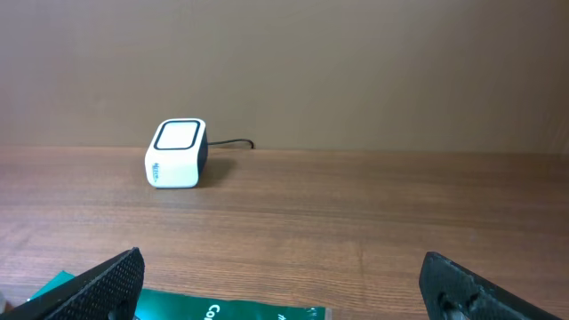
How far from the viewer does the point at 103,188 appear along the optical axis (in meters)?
0.502

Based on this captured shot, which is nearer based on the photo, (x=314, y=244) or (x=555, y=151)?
(x=314, y=244)

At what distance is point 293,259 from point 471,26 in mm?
501

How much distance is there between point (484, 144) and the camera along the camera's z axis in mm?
594

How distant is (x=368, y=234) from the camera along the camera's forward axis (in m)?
0.380

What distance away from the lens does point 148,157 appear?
47.8 cm

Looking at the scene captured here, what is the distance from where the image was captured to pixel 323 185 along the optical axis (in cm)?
49.6

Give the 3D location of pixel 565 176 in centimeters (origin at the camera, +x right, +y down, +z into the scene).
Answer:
(50.3, 3.1, 50.7)

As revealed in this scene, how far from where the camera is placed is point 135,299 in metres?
0.090

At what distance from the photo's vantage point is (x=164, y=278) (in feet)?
1.054

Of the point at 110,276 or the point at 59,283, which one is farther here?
the point at 59,283

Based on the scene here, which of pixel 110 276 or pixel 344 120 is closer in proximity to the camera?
pixel 110 276

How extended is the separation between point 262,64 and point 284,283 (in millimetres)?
408

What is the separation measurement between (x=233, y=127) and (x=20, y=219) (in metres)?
0.384

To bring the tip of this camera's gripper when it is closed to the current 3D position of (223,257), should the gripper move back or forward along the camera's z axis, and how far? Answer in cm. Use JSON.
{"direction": "forward", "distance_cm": 25.4}

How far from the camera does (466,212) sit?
42.1 centimetres

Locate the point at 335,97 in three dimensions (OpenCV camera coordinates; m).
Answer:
(0.108, -0.124, 0.579)

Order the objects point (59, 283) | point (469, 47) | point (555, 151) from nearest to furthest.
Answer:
point (59, 283) → point (469, 47) → point (555, 151)

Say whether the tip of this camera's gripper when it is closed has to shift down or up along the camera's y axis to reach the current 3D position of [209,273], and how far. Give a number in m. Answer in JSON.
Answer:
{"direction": "down", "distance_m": 0.095}

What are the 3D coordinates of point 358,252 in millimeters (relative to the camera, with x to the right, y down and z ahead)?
(94, 114, 352)

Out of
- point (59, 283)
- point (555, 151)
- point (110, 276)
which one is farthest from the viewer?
point (555, 151)

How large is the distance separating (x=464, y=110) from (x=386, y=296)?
0.442 metres

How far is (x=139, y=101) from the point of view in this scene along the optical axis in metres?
0.621

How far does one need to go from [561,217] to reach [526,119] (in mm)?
243

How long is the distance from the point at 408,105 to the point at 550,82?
25.3 cm

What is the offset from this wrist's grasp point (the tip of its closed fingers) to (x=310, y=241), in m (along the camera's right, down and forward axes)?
(0.037, 0.071, 0.277)

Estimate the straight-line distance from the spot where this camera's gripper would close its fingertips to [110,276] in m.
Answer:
0.049
